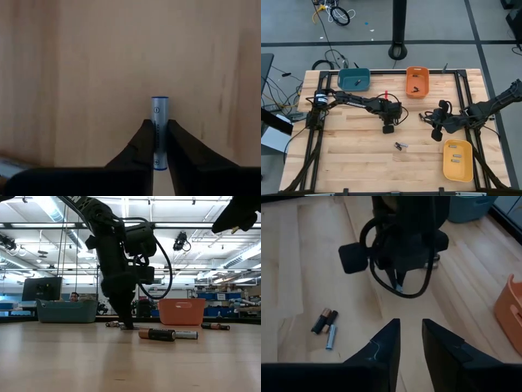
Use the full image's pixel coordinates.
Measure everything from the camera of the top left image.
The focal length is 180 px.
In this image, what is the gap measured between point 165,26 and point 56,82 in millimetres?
59

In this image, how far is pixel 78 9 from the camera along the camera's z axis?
0.08m

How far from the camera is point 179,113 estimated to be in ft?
0.29

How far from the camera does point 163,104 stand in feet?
0.28

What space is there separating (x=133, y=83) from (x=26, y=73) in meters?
0.05

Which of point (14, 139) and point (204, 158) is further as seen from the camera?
point (14, 139)

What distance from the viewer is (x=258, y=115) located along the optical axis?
86mm

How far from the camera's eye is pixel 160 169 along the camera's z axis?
0.295 ft

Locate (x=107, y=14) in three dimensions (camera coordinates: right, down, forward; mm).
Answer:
(-10, -39, 84)

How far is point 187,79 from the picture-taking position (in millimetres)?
85

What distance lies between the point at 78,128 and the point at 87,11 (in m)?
0.06

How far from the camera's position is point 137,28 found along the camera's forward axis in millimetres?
84

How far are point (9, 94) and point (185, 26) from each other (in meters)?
0.09

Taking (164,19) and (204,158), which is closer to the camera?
(204,158)

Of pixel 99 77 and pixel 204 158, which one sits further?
pixel 99 77

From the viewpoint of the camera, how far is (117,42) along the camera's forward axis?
0.278 feet

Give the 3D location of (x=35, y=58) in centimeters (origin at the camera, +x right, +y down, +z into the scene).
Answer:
(-4.6, -1.9, 8.7)
